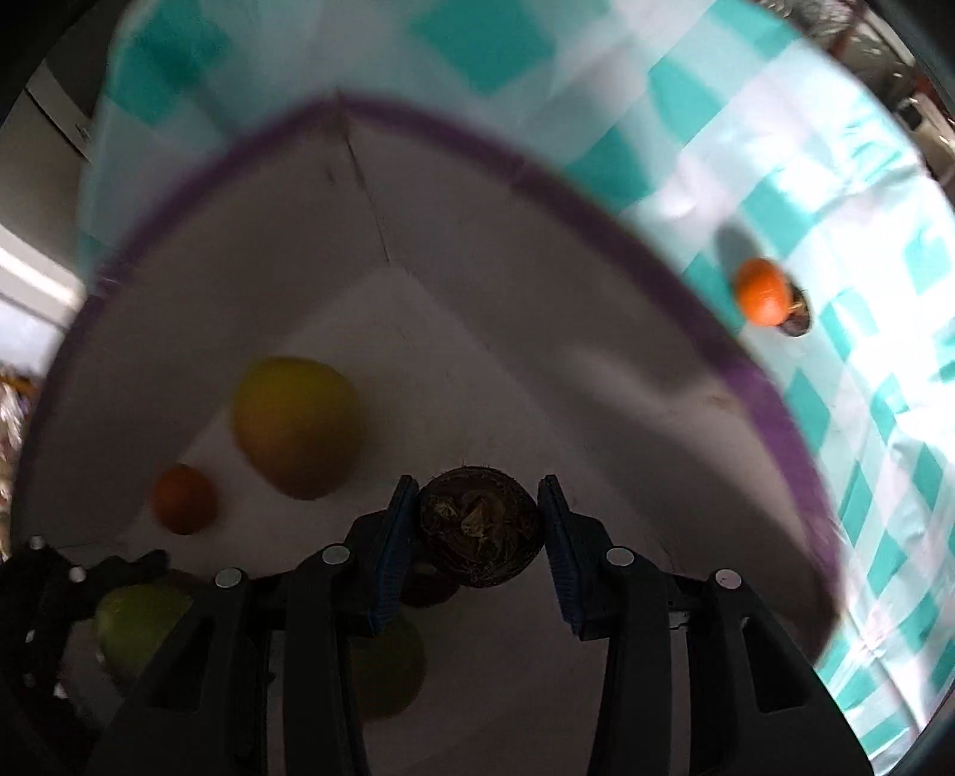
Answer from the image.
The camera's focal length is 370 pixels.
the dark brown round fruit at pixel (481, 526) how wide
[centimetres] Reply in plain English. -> In reality, the dark brown round fruit at pixel (481, 526) is 3.5 centimetres wide.
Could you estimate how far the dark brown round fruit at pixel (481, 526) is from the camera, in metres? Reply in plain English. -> From where the picture was taken, the dark brown round fruit at pixel (481, 526) is about 0.096 metres away.
